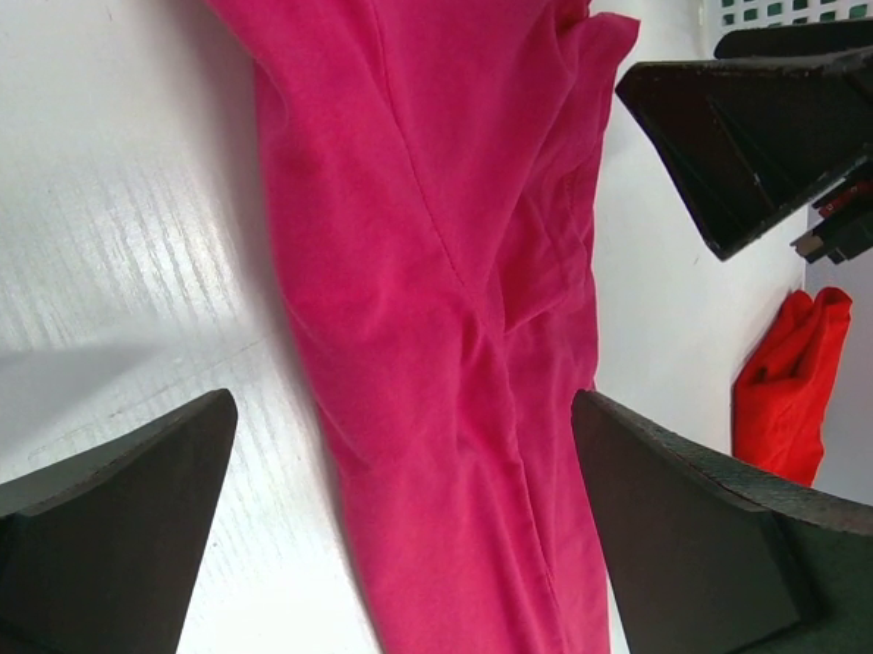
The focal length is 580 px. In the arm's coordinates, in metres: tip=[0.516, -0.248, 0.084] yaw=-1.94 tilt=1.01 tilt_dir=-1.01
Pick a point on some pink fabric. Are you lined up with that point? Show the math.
Pink fabric: pixel (435, 107)
Where the gripper would land if it went straight down: (278, 371)
Gap right in the image ≈ 0.053 m
Gap up in the image ≈ 0.090 m
Image right, in the arm's axes = (cos(yaw), sin(yaw)) = (cos(-1.94), sin(-1.94)) = (-0.361, -0.933)
Image up, in the arm's axes = (-sin(yaw), cos(yaw)) = (0.933, -0.361)
Move = gap right · image right + gap up · image up = 0.053 · (-0.361, -0.933) + 0.090 · (0.933, -0.361) = (0.065, -0.082) m
Target = tip + move = (0.516, -0.248) + (0.065, -0.082) = (0.581, -0.330) m
Length of the move = √(0.065² + (-0.082)²) = 0.105 m
Lined up (within 0.02 m)? 0.105 ≥ 0.02, so no
